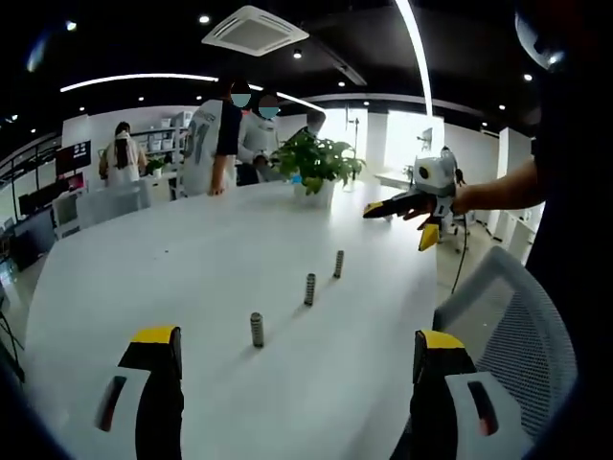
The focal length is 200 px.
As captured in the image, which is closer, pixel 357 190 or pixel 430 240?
pixel 430 240

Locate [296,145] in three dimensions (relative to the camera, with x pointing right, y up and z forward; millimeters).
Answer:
(-21, 394, 797)

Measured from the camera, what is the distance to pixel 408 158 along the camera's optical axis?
3872mm

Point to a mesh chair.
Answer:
(522,335)

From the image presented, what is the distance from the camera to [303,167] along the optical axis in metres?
0.787

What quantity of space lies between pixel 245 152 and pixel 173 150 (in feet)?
12.580

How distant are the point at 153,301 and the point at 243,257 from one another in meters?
0.228

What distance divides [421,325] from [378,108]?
5.158 m

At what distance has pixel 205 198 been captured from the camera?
97.4 centimetres

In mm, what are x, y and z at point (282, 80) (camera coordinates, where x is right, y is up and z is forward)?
(-460, 3762, 3727)

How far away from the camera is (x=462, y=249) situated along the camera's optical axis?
2.334 metres

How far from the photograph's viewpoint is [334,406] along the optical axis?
0.159m

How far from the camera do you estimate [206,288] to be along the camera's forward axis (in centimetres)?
33.6

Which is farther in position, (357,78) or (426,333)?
(357,78)

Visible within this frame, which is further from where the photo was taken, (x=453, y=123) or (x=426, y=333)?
(x=453, y=123)

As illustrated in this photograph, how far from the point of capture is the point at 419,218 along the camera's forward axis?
842mm

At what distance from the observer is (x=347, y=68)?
9.150ft

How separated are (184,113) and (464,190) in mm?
5405
